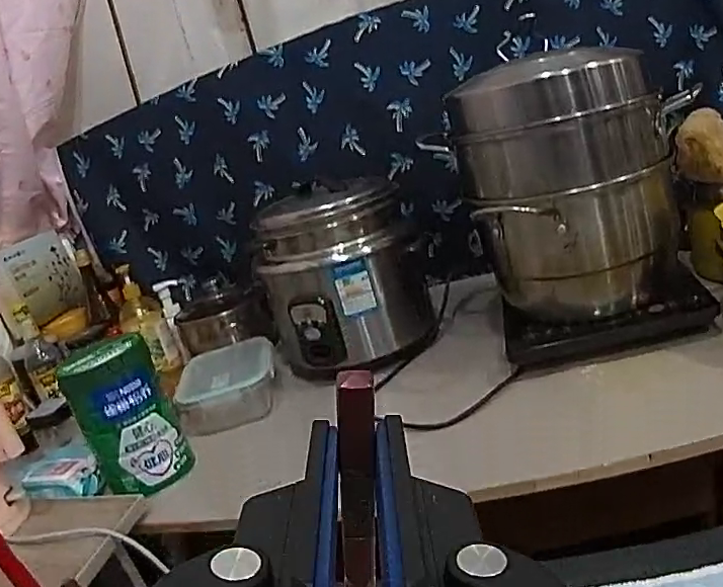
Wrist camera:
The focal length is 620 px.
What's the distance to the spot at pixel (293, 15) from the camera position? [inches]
About 45.0 inches.
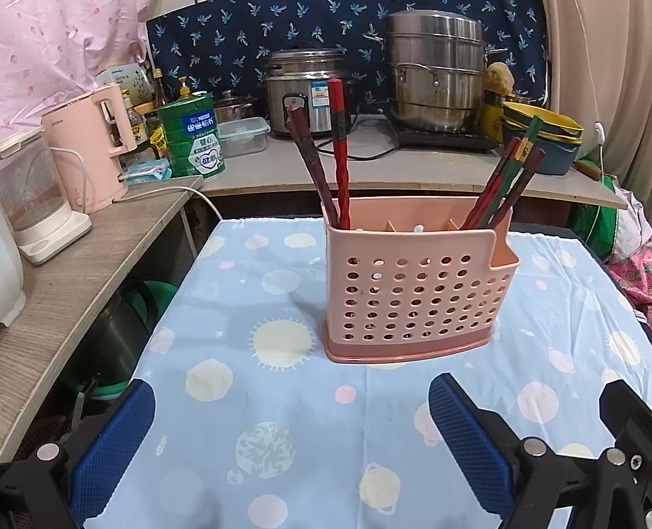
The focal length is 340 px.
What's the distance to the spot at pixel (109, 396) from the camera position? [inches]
About 18.7 inches.
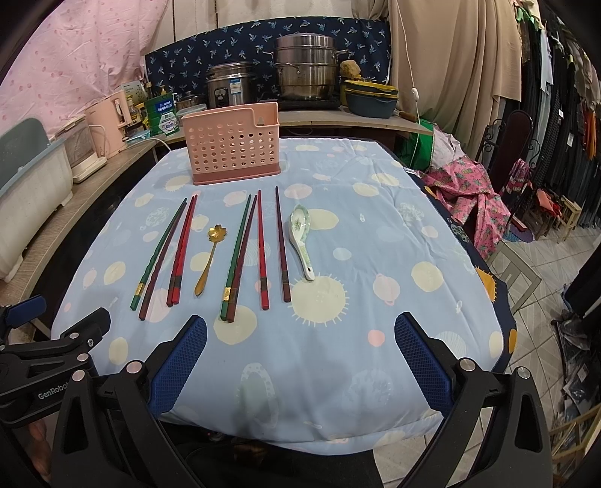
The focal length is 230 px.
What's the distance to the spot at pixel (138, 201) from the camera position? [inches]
About 15.8 inches.
